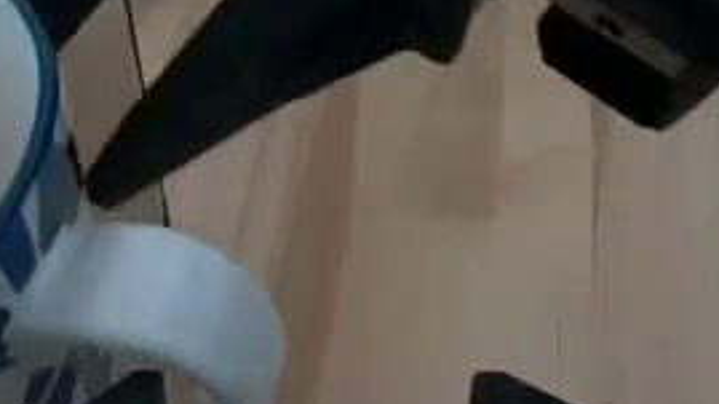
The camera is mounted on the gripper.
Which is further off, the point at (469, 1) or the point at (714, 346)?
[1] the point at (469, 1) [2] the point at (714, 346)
[2]
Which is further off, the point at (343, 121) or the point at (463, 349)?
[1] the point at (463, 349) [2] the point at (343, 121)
[2]
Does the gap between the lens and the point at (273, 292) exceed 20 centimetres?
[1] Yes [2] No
[1]
